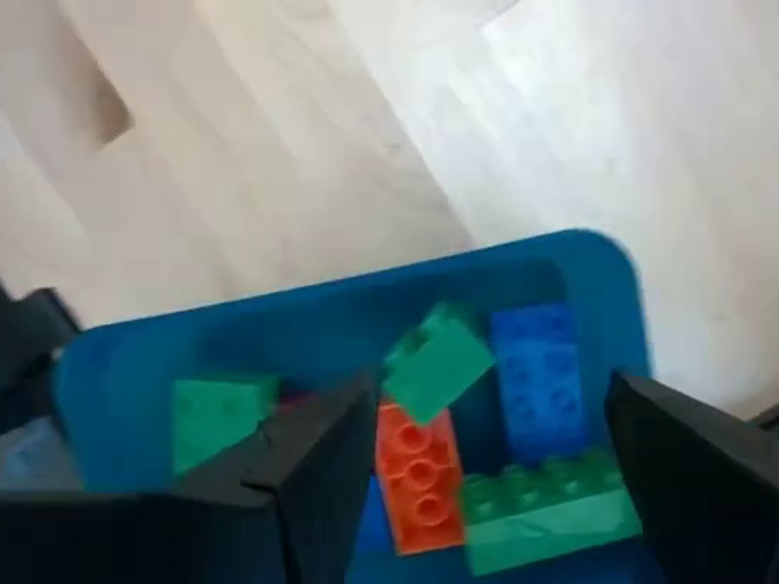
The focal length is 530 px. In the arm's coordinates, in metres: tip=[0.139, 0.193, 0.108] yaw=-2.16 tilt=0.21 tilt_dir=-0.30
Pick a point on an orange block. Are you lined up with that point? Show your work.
Orange block: pixel (417, 453)
Spot straight below the gripper: (491, 296)
Error right in the image ≈ -0.029 m
Error up in the image ≈ -0.059 m
Image right, in the arm's axes = (cos(yaw), sin(yaw)) = (cos(-2.16), sin(-2.16)) = (-0.556, -0.831)
Image up, in the arm's axes = (-sin(yaw), cos(yaw)) = (0.831, -0.556)
Move = error right × image right + error up × image up = -0.029 × (-0.556, -0.831) + (-0.059) × (0.831, -0.556) = (-0.033, 0.057) m
Goal = tip + move = (0.139, 0.193) + (-0.033, 0.057) = (0.106, 0.250) m
Length of the move = √((-0.033)² + 0.057²) = 0.066 m
Lined up (within 0.02 m)? 0.066 ≥ 0.02, so no
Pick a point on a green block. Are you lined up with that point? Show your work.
Green block: pixel (438, 359)
Spot straight below the gripper: (491, 296)
Error right in the image ≈ -0.017 m
Error up in the image ≈ -0.010 m
Image right, in the arm's axes = (cos(yaw), sin(yaw)) = (cos(-2.16), sin(-2.16)) = (-0.556, -0.831)
Image up, in the arm's axes = (-sin(yaw), cos(yaw)) = (0.831, -0.556)
Move = error right × image right + error up × image up = -0.017 × (-0.556, -0.831) + (-0.010) × (0.831, -0.556) = (0.001, 0.020) m
Goal = tip + move = (0.139, 0.193) + (0.001, 0.020) = (0.140, 0.213) m
Length of the move = √(0.001² + 0.020²) = 0.02002 m
Lined up (within 0.02 m)? 0.02002 ≥ 0.02, so no
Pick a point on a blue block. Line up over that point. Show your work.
Blue block: pixel (533, 331)
Spot straight below the gripper: (491, 296)
Error right in the image ≈ 0.016 m
Error up in the image ≈ -0.011 m
Image right, in the arm's axes = (cos(yaw), sin(yaw)) = (cos(-2.16), sin(-2.16)) = (-0.556, -0.831)
Image up, in the arm's axes = (-sin(yaw), cos(yaw)) = (0.831, -0.556)
Move = error right × image right + error up × image up = 0.016 × (-0.556, -0.831) + (-0.011) × (0.831, -0.556) = (-0.018, -0.007) m
Goal = tip + move = (0.139, 0.193) + (-0.018, -0.007) = (0.121, 0.186) m
Length of the move = √((-0.018)² + (-0.007)²) = 0.019 m
Lined up before the move (within 0.02 m)? 0.019 < 0.02, so yes
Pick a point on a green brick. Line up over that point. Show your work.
Green brick: pixel (223, 404)
Spot straight below the gripper: (491, 296)
Error right in the image ≈ -0.099 m
Error up in the image ≈ -0.035 m
Image right, in the arm's axes = (cos(yaw), sin(yaw)) = (cos(-2.16), sin(-2.16)) = (-0.556, -0.831)
Image up, in the arm's axes = (-sin(yaw), cos(yaw)) = (0.831, -0.556)
Move = error right × image right + error up × image up = -0.099 × (-0.556, -0.831) + (-0.035) × (0.831, -0.556) = (0.026, 0.102) m
Goal = tip + move = (0.139, 0.193) + (0.026, 0.102) = (0.165, 0.295) m
Length of the move = √(0.026² + 0.102²) = 0.105 m
Lined up before the move (within 0.02 m)? 0.105 ≥ 0.02, so no
